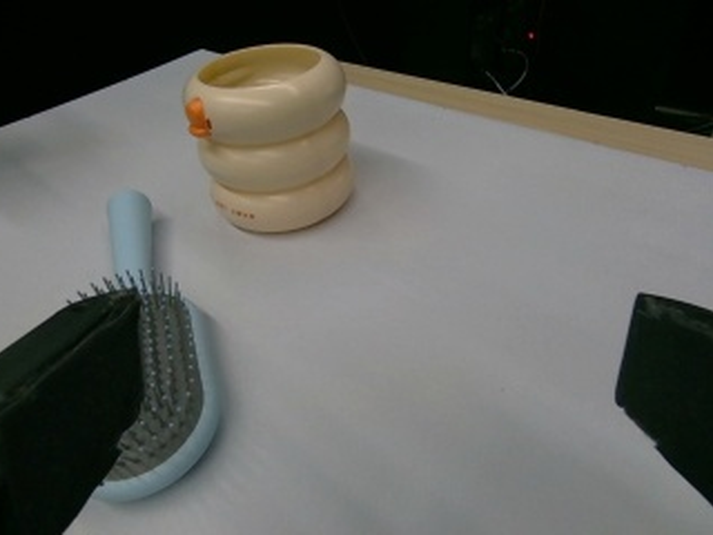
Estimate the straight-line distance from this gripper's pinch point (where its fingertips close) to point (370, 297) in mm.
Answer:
163

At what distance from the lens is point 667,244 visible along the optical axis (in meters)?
0.291

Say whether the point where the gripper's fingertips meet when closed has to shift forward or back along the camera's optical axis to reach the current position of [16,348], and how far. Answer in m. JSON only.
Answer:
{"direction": "back", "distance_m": 0.051}

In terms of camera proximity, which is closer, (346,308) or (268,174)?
(346,308)

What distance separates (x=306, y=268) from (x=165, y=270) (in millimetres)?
94

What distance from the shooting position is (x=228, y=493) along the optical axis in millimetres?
195

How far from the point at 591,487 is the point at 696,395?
0.135 m

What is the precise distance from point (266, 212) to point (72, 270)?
141mm

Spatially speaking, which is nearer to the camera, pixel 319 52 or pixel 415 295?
pixel 415 295

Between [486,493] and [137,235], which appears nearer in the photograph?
[486,493]

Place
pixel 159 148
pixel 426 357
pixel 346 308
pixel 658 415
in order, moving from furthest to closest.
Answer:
pixel 159 148 > pixel 346 308 > pixel 426 357 > pixel 658 415

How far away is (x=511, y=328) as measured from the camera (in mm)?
250

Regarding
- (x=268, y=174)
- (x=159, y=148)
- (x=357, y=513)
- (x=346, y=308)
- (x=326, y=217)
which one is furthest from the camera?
(x=159, y=148)

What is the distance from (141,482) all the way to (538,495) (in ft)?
0.511

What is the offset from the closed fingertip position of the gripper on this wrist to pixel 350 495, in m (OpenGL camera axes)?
(-0.005, -0.082, -0.078)

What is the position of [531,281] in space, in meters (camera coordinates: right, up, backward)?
(0.097, -0.008, -0.275)

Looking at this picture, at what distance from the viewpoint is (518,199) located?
0.337 meters

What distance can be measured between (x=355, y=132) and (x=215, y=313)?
0.759 feet

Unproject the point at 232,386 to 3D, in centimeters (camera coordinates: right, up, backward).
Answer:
(-6.1, -5.9, -23.6)

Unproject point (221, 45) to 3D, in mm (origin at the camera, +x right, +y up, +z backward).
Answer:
(-375, 615, -1319)

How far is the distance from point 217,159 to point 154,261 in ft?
0.275

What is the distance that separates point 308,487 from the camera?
0.195m

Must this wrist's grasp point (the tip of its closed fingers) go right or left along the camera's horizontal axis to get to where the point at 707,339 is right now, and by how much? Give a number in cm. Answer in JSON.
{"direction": "right", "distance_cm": 4.7}

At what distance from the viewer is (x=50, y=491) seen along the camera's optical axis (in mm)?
58

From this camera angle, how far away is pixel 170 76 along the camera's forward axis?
587 millimetres

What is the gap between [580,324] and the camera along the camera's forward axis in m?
0.248

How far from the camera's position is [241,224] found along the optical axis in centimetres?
32.0
